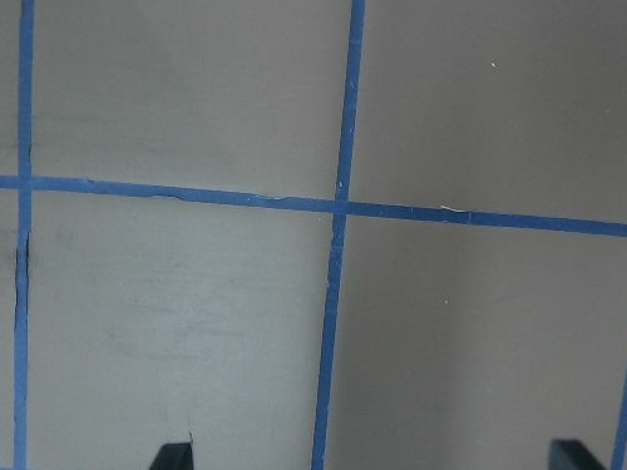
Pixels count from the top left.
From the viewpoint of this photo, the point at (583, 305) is 0.446 meters away.
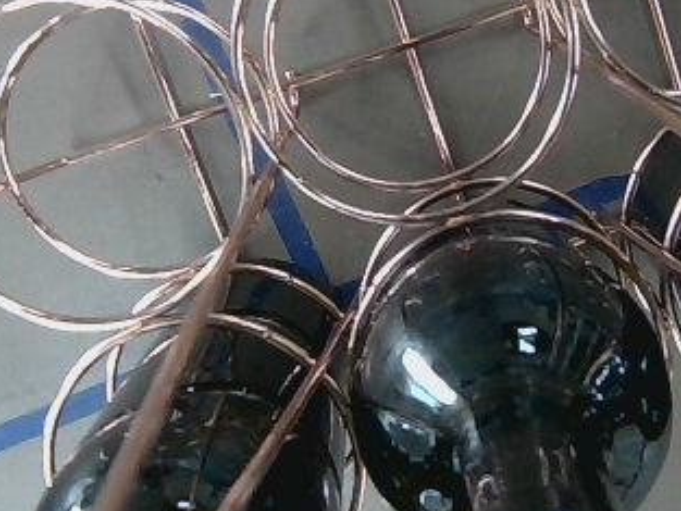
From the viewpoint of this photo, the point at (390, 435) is 0.221 meters away.
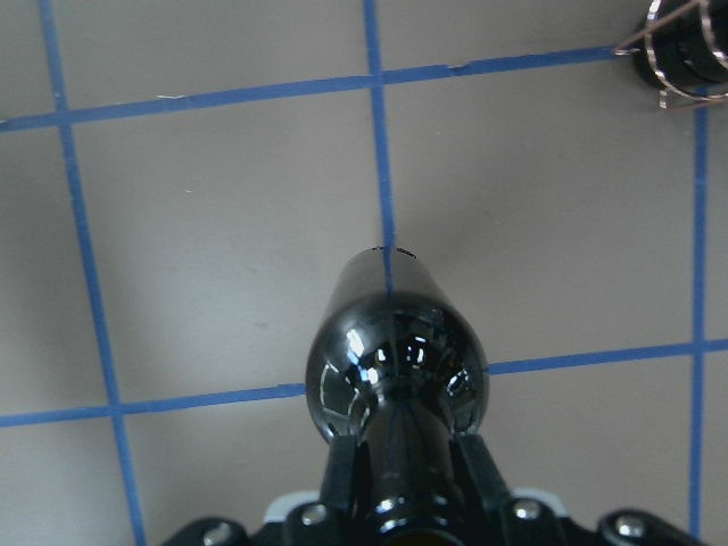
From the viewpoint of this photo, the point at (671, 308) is 0.429 meters away.
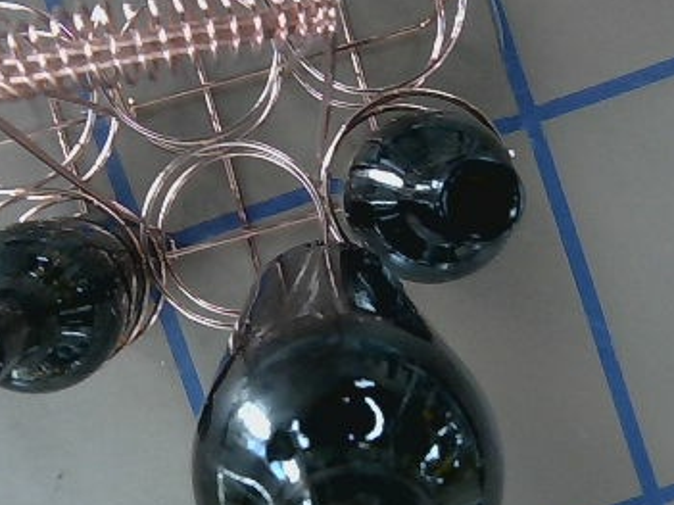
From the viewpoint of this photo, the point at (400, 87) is 0.508 meters away.
